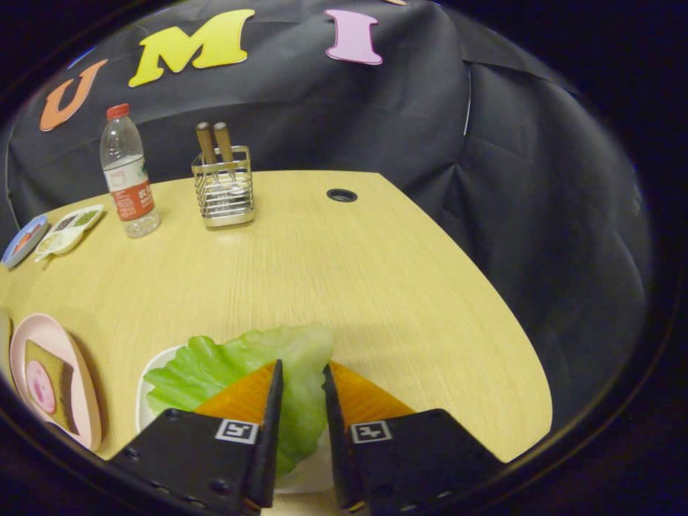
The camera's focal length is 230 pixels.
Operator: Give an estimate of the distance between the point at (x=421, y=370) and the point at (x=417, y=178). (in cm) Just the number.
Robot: 73.4
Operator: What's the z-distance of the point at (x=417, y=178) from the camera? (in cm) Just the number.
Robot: 73.6
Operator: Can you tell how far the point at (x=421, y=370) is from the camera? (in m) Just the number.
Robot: 0.172
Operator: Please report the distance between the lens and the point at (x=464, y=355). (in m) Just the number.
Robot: 0.187
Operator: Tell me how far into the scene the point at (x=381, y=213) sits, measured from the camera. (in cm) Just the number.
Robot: 40.5
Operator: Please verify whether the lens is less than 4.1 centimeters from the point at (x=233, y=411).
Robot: nope
